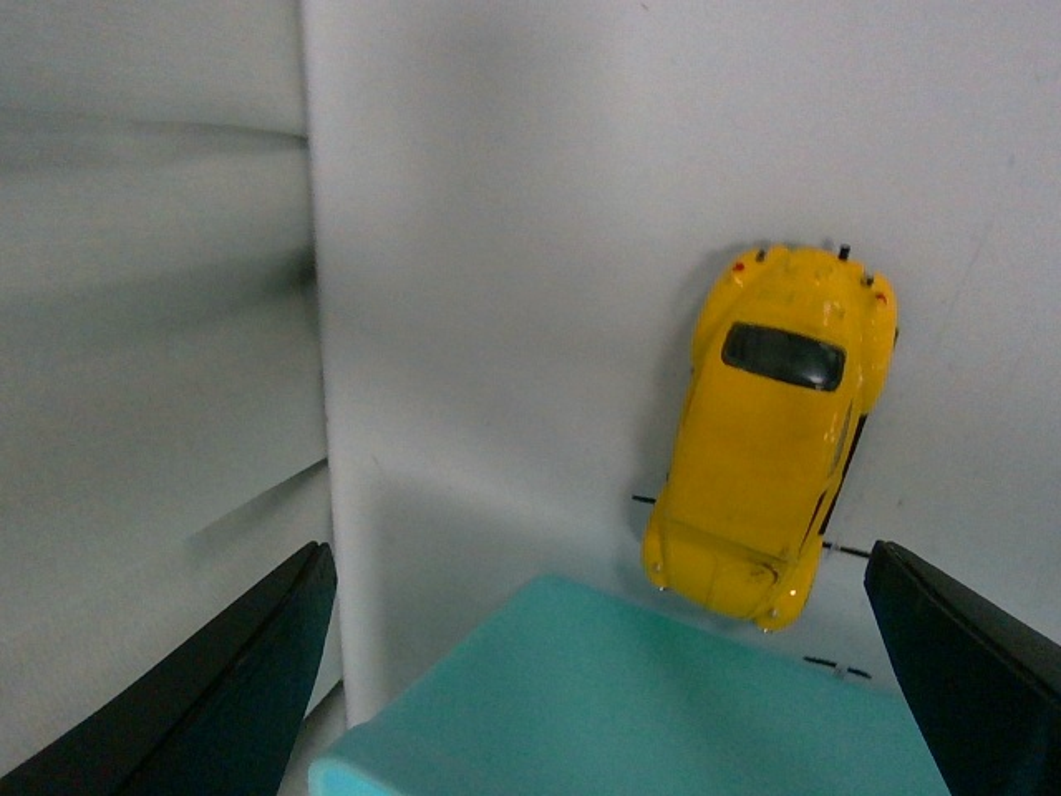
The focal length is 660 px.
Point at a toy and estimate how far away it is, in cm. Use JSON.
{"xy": [771, 428], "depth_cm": 15.4}
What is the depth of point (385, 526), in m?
0.277
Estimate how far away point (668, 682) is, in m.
0.193
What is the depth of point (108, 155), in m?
0.170
